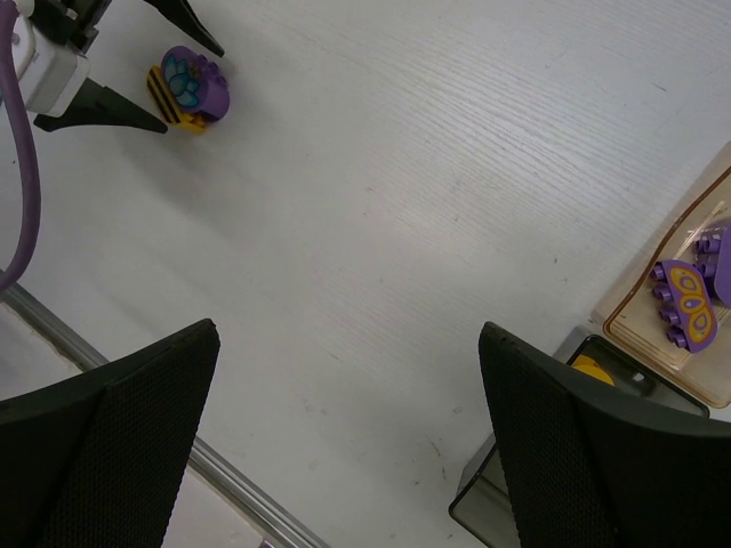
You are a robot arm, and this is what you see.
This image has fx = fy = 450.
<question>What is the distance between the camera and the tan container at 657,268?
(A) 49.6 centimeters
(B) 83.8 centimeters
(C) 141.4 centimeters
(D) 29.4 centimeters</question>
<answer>D</answer>
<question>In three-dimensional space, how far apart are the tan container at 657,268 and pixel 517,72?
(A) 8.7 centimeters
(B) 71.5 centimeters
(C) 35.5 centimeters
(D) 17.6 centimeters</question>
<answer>D</answer>
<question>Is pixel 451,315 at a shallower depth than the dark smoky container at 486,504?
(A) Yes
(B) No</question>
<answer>B</answer>
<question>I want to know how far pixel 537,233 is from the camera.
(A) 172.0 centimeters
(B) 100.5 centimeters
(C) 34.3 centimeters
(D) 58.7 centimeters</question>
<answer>C</answer>
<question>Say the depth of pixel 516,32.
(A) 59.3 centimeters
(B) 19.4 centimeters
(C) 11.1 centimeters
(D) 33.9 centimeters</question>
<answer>D</answer>
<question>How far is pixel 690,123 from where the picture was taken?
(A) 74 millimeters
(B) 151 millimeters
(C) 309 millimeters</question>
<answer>C</answer>
